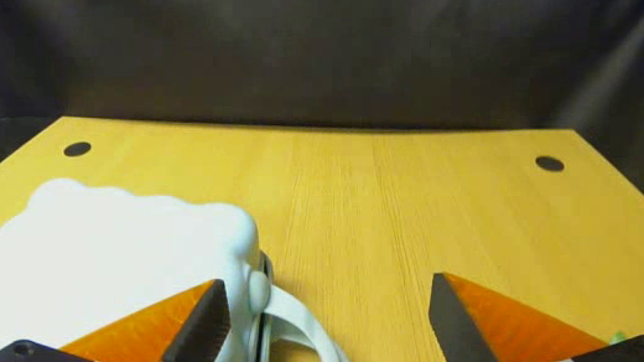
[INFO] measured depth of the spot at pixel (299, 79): 640 mm.
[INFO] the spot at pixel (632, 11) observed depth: 528 mm.
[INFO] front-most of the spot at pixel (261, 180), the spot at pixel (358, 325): The spot at pixel (358, 325).
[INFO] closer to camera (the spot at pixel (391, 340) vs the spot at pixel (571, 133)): The spot at pixel (391, 340).
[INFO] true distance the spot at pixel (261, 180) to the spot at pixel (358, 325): 285 mm.
